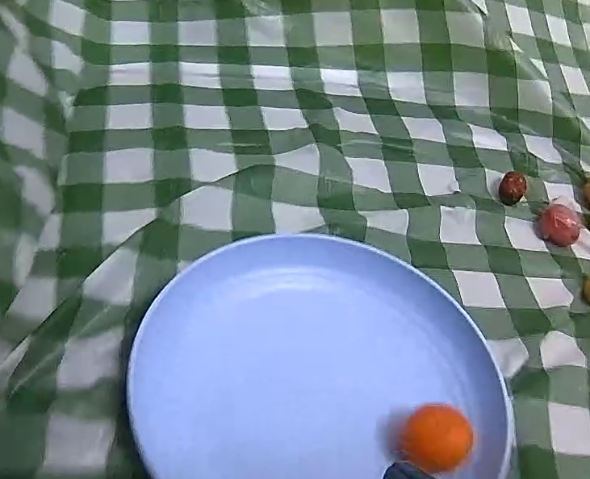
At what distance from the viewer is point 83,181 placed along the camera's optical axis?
15.13 inches

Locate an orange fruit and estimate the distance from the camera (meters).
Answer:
[437,435], 0.278 meters

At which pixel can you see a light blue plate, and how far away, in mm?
(274, 347), 315 mm

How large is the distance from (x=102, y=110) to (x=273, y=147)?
0.132 metres

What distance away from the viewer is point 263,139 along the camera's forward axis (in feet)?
1.461

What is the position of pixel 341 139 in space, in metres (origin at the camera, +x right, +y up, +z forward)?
(0.036, 0.077, 0.460)

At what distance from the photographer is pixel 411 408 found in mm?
307

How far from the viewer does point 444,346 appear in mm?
332

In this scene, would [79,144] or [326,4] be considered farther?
[326,4]

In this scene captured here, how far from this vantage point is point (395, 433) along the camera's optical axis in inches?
11.63

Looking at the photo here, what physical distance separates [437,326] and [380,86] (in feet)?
0.865

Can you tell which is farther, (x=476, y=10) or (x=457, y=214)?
(x=476, y=10)

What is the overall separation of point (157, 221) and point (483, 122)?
317mm

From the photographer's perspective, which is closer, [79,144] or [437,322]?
[437,322]

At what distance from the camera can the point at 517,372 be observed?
339 mm

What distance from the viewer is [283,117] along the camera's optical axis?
0.470 metres

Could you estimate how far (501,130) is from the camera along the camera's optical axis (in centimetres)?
51.7

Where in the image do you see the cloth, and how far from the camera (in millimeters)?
[370,24], 519 millimeters

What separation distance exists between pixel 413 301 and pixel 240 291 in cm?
10.1

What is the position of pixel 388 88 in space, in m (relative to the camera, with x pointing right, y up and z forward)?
(0.086, 0.136, 0.526)
